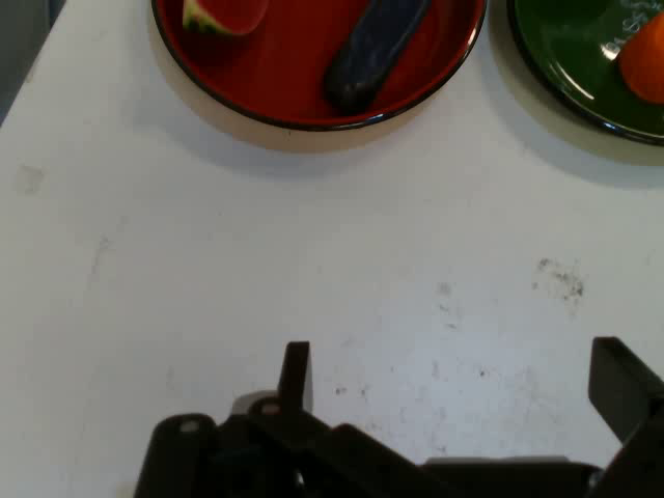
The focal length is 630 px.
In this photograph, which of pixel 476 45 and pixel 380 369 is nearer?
pixel 380 369

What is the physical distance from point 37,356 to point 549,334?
13.32 inches

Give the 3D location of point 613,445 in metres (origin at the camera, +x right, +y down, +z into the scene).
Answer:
(0.179, 0.126, 0.404)

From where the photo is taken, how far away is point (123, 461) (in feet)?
1.30

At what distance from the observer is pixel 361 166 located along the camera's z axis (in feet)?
1.51

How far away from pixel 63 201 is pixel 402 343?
25.6 centimetres

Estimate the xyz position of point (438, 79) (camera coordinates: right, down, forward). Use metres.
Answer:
(0.073, -0.118, 0.438)

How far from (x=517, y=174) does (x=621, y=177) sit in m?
0.08

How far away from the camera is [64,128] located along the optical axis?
1.521 feet

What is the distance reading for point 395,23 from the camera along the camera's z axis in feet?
1.43

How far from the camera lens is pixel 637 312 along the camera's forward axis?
431mm

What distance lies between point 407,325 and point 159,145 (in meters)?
0.22

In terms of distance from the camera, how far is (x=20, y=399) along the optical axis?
0.41 metres

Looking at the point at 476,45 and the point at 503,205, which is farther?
the point at 476,45

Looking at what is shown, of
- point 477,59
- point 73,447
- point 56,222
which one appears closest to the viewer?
point 73,447

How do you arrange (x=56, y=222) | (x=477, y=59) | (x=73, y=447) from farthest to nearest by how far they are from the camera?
(x=477, y=59), (x=56, y=222), (x=73, y=447)

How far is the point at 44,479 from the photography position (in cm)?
39.1

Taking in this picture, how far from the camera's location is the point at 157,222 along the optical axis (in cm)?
44.3

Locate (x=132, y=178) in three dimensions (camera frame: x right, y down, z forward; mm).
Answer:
(-144, -50, 453)

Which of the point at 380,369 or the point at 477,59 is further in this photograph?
the point at 477,59

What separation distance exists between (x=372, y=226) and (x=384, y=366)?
99 millimetres

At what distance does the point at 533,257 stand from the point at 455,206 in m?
0.06

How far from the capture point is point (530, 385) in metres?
0.41
